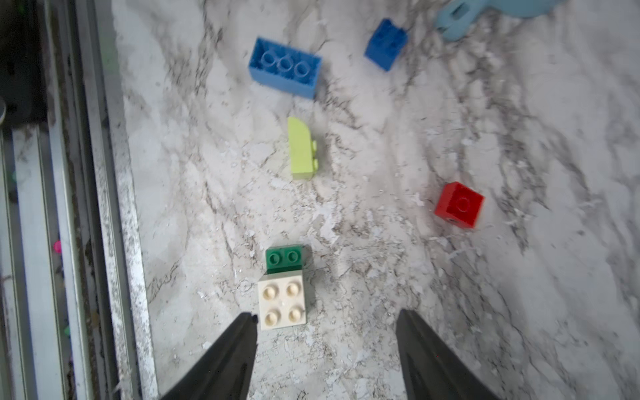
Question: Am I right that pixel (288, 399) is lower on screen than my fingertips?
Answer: Yes.

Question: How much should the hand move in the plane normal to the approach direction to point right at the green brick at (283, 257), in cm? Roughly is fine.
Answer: Move the gripper 3 centimetres to the left and 4 centimetres down.

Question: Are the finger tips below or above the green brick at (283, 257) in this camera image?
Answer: The finger tips appear below the green brick at (283, 257) in the camera image.

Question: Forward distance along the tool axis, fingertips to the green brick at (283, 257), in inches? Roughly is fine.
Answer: About 4 inches, forward only.

